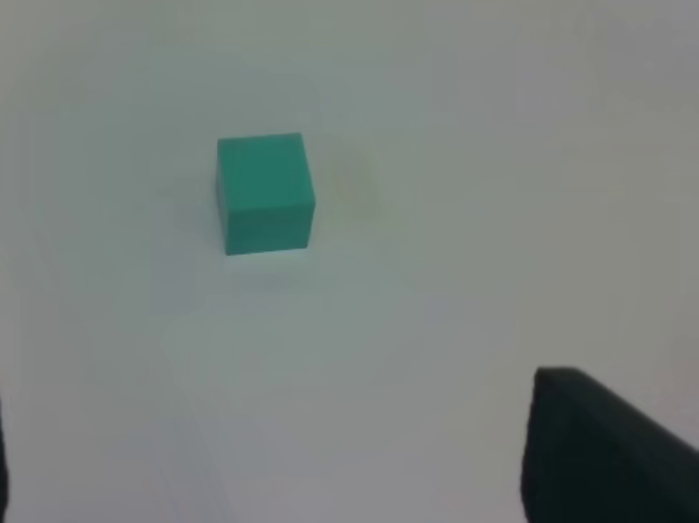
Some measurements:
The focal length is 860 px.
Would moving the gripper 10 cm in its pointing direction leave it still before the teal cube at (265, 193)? yep
